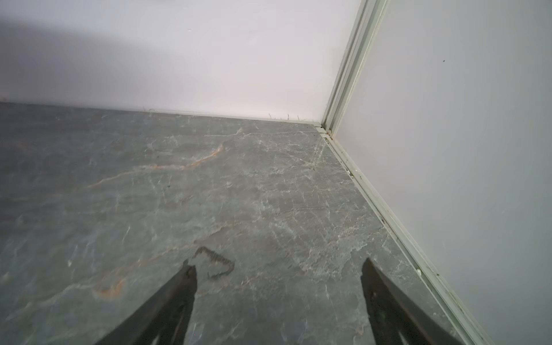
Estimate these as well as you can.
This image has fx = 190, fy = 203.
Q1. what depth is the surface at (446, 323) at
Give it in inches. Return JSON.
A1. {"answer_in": 8}

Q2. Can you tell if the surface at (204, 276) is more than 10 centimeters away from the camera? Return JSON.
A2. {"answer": true}

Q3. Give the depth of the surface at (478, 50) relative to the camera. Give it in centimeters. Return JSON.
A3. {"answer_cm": 24}

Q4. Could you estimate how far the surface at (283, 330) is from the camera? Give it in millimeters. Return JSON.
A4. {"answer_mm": 163}

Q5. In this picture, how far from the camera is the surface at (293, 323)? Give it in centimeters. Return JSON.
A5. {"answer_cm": 17}

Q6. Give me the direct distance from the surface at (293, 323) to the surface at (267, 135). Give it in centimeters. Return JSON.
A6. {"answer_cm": 29}

